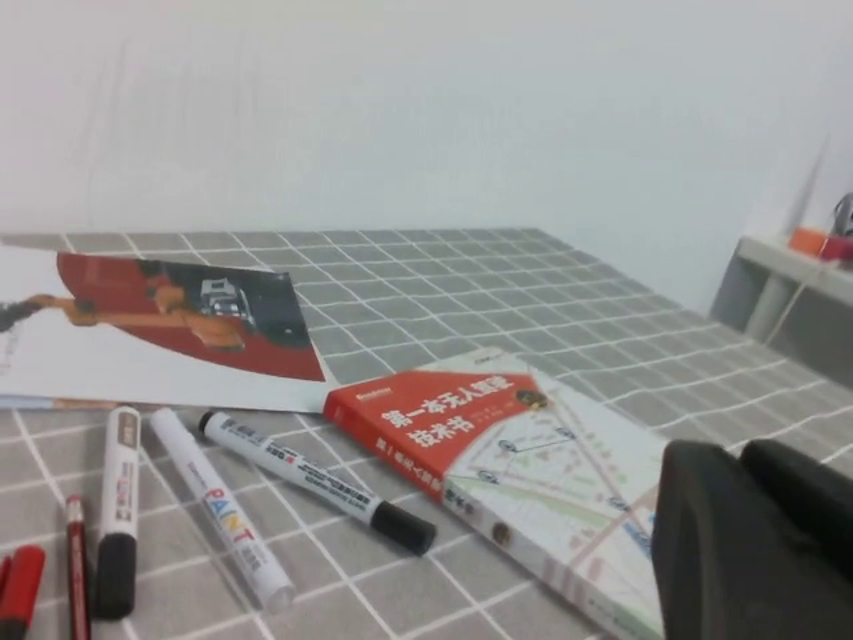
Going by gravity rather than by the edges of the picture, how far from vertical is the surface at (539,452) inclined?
89°.
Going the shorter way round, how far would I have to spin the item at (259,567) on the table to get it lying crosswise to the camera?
53°.
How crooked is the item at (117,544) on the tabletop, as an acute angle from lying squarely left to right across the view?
72°.
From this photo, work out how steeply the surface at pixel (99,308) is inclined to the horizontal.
0°.
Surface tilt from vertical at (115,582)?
82°.
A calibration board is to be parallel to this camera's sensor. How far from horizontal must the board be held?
68°.
